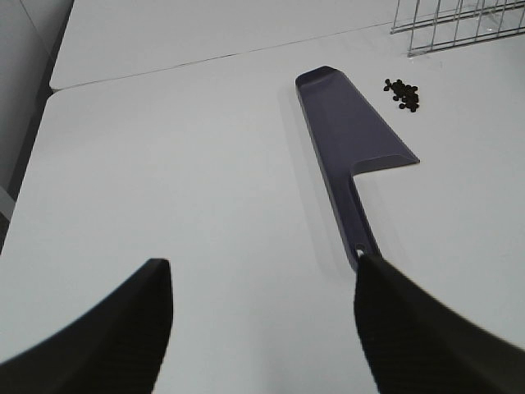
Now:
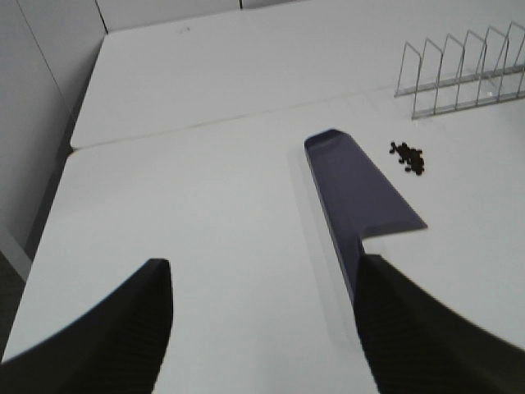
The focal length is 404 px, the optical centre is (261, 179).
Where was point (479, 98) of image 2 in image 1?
[478, 34]
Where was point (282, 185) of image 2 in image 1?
[272, 123]
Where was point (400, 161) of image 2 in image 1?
[394, 98]
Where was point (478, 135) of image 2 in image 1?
[476, 71]
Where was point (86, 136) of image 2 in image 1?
[66, 79]
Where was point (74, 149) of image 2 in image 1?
[54, 91]
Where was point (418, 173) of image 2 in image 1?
[413, 110]
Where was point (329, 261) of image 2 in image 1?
[319, 197]
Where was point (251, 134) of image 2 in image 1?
[240, 72]
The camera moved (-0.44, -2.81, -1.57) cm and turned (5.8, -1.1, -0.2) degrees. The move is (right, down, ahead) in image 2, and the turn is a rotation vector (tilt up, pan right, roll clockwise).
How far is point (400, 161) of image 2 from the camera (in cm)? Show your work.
Match in image 1: (394, 98)
Lens distortion: small
Without the rotation = (394, 98) rotated by (-5.8, 1.1, 0.2) degrees = (401, 140)
Shift in y = 140 − 161 = -21 px
Pixels from centre = 140 − 179 = -39 px
Depth = (focal length × move down − pixels from centre × move ahead) / shift = (404 × (-2.81) − (-39) × (-1.57)) / (-21) = (-1135.24 − 61.23) / (-21) = -1196.47 / (-21) = 57.0 cm
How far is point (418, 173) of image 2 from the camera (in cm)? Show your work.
Match in image 1: (413, 110)
Lens distortion: small
Without the rotation = (413, 110) rotated by (-5.8, 1.1, 0.2) degrees = (420, 152)
Shift in y = 152 − 173 = -21 px
Pixels from centre = 152 − 179 = -27 px
Depth = (focal length × move down − pixels from centre × move ahead) / shift = (404 × (-2.81) − (-27) × (-1.57)) / (-21) = (-1135.24 − 42.39) / (-21) = -1177.63 / (-21) = 56.1 cm
